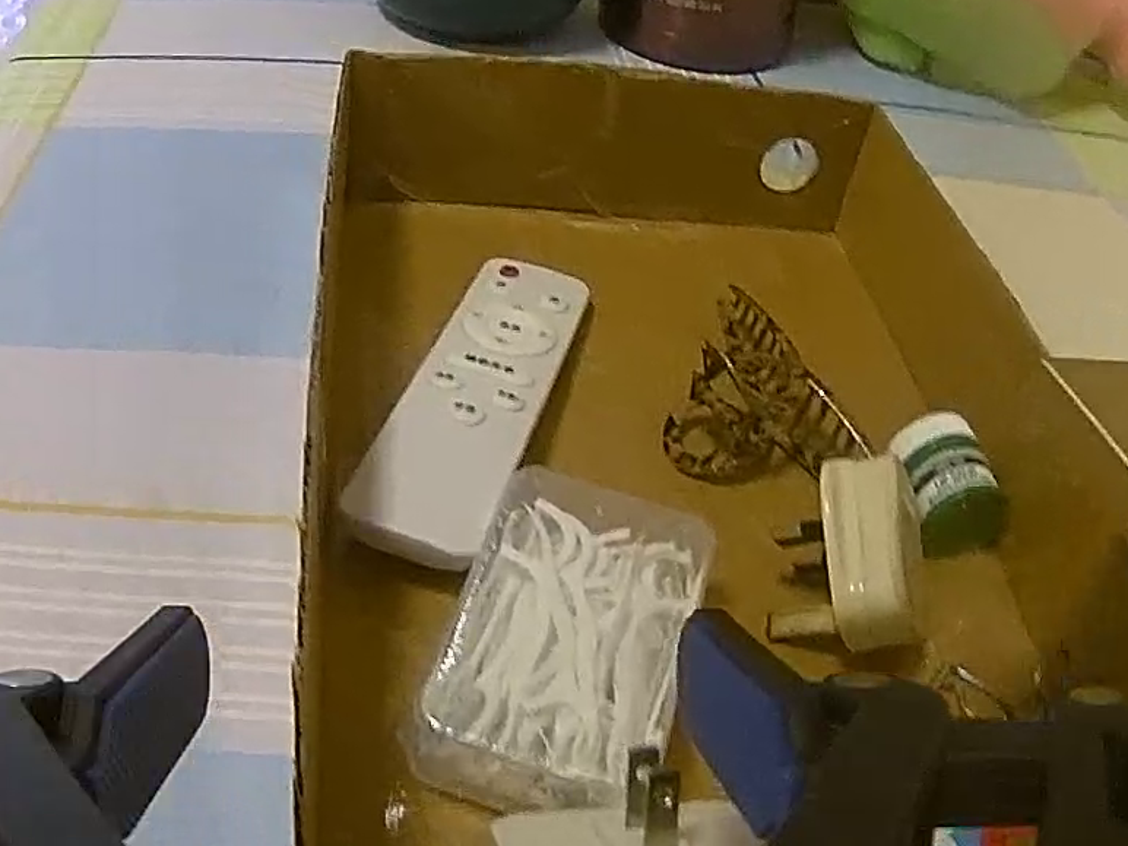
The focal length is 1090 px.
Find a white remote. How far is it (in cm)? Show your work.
Position in the image: (477, 398)
Edge pixels: (411, 381), (530, 440)
Size in the image = √((530 − 411)² + (440 − 381)²) = 133 px
Actual size ≈ 3.9 cm
Depth = focal length × actual size / size in the image = 1090 × 3.9 / 133 = 32.0 cm
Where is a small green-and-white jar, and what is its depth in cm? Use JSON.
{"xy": [950, 481], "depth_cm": 29.2}
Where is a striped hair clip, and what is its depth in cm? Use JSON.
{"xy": [753, 398], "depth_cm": 34.2}
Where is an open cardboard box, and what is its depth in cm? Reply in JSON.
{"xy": [595, 136], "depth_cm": 40.9}
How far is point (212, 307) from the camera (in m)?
0.368
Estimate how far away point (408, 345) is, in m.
0.358
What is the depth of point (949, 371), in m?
0.343
